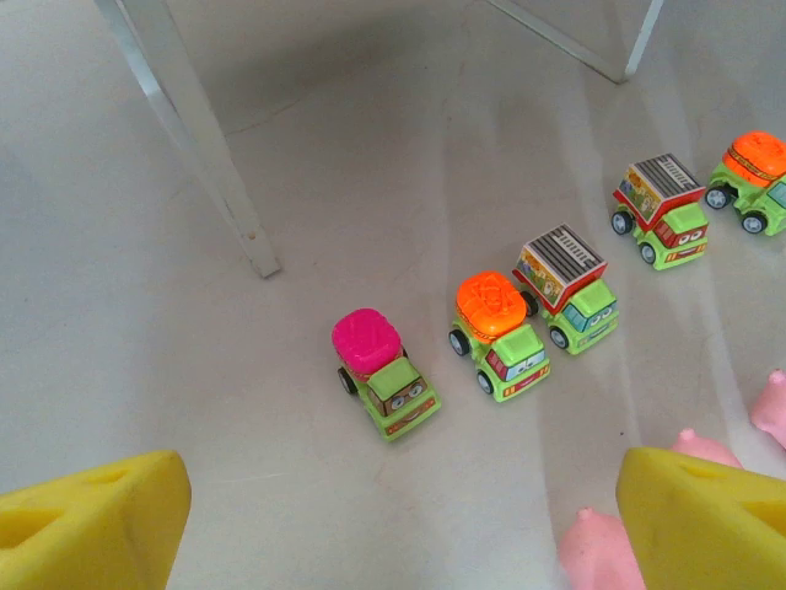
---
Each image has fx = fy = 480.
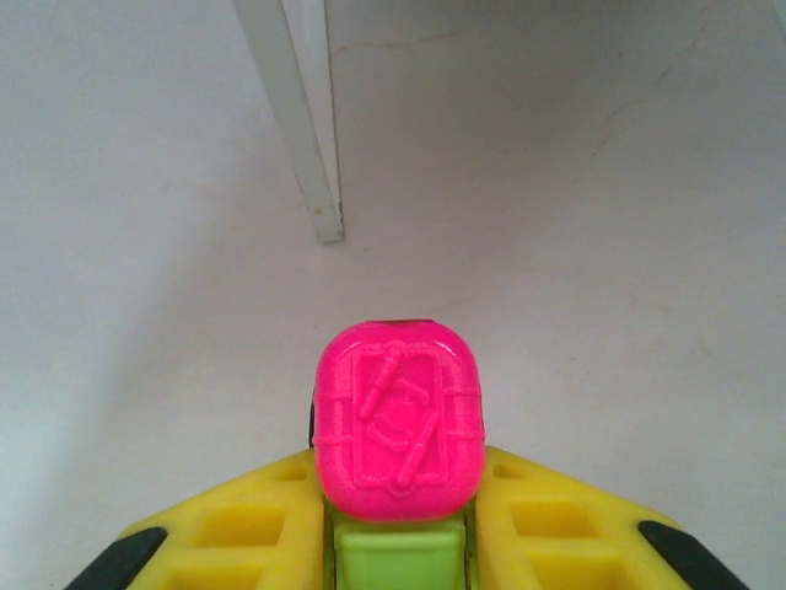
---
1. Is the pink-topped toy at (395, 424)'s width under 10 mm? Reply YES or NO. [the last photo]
NO.
